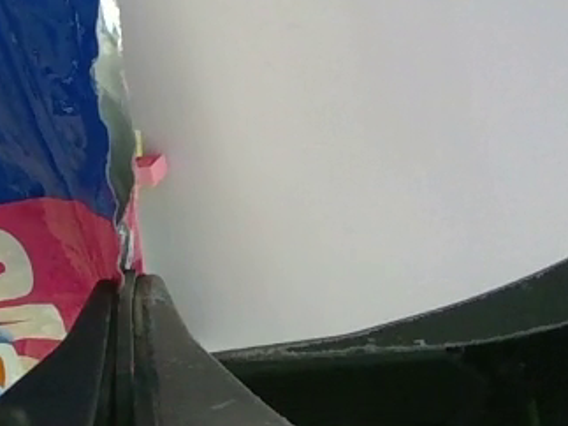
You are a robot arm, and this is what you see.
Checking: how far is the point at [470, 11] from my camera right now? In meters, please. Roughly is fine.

I'd estimate 0.63 m.

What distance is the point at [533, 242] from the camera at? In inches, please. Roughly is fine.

The point at [533, 242] sits about 27 in away.

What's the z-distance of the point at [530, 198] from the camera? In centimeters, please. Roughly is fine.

The point at [530, 198] sits about 68 cm away.

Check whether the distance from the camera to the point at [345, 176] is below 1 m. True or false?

true

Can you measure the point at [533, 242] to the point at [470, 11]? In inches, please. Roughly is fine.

Looks like 8 in.

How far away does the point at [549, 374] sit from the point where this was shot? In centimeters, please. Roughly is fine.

19 cm, roughly.

